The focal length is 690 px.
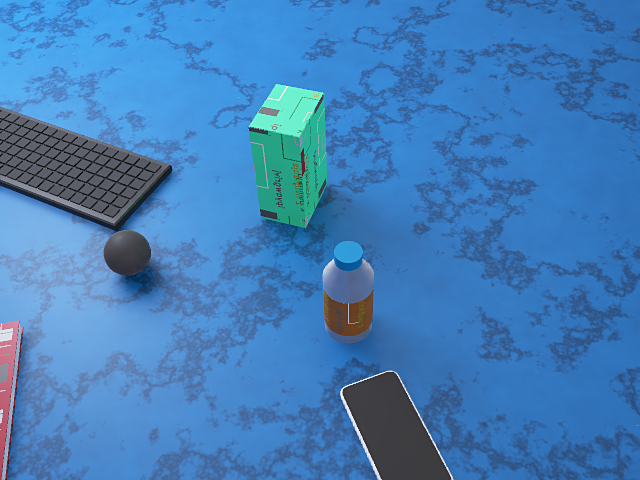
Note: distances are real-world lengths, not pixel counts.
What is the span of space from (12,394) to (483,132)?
0.721 meters

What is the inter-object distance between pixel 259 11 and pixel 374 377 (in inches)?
31.26

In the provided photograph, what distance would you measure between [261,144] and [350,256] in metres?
0.202

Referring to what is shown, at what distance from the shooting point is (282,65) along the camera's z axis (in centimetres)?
115.9

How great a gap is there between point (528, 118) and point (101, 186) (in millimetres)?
635

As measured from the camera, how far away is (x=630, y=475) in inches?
26.77

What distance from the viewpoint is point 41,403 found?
2.469 feet

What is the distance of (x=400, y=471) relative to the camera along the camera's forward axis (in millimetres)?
681

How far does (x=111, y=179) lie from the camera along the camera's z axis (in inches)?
37.86

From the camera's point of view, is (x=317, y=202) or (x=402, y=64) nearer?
(x=317, y=202)

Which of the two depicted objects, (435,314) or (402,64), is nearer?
(435,314)

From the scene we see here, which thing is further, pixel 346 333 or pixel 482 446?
pixel 346 333

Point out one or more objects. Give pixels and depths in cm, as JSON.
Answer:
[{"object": "bottle", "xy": [348, 294], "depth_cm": 72.4}, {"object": "keyboard", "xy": [75, 170], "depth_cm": 97.6}]

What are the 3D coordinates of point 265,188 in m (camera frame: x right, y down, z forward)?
(-0.069, -0.066, 0.880)

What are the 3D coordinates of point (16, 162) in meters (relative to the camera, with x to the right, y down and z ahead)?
(-0.436, -0.111, 0.991)

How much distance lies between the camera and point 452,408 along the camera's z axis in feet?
2.407

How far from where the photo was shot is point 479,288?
83.8cm

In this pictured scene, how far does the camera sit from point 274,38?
121.4 cm
